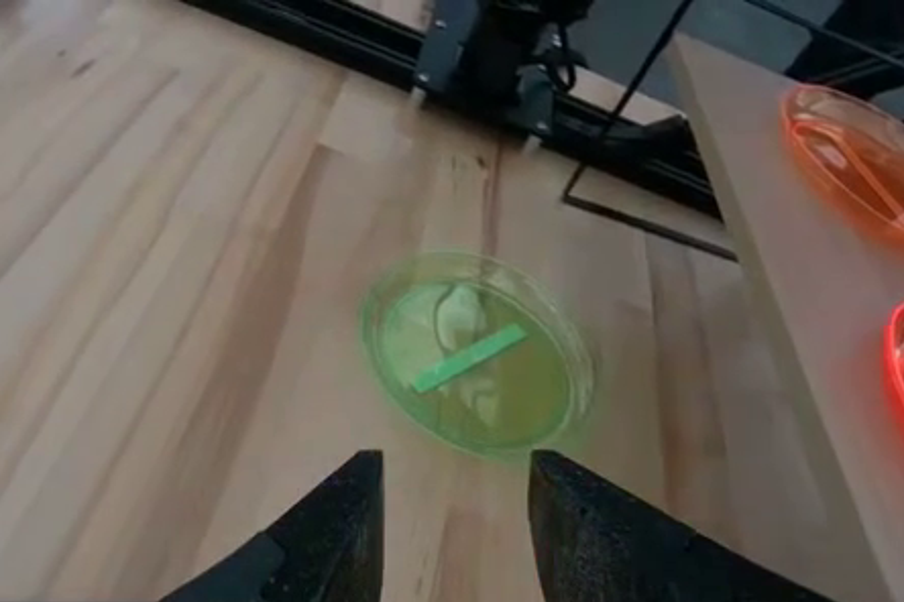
**What lateral direction should the gripper take to approach the orange plate near (884, 173)?**
Right

**Spatially speaking, is the green plate near (477, 354) on the right-hand side of the gripper? Return a boolean.**
True

**Picture the gripper moving 0.14 meters forward the way it points: would its fingertips end up short of the green plate near (477, 354)? Return a boolean.**
True

**In the image, should the orange plate near (884, 173) move up or down to reach the green plate near (477, 354)?**
Down

